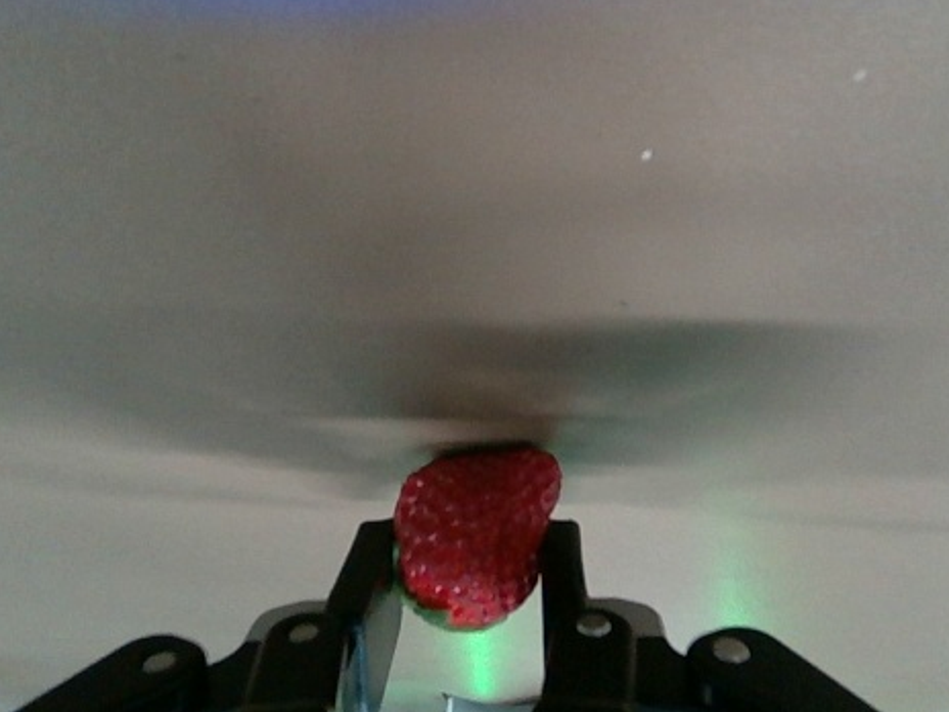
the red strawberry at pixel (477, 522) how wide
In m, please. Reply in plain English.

Edge to edge, the red strawberry at pixel (477, 522) spans 0.027 m.

